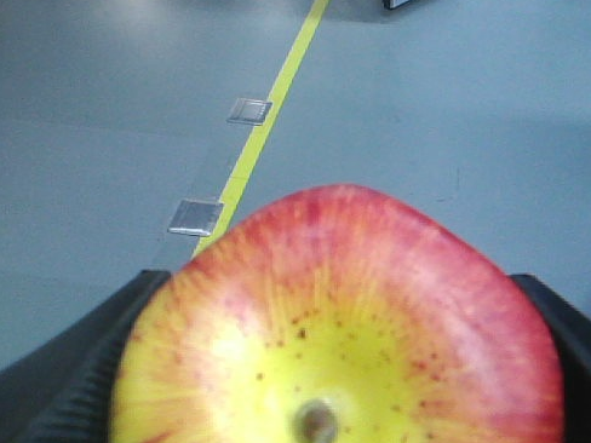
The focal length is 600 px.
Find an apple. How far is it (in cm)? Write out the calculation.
Location: (339, 339)
Opposite edges: (133, 329), (548, 329)
Span in the image = 548 - 133 = 415 px
Physical span: about 6.4 cm
Distance from the camera = focal length * physical span / span in the image = 600 * 6.4 / 415 = 9.3 cm
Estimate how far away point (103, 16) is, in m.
2.382
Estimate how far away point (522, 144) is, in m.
1.716
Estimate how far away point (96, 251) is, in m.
1.520
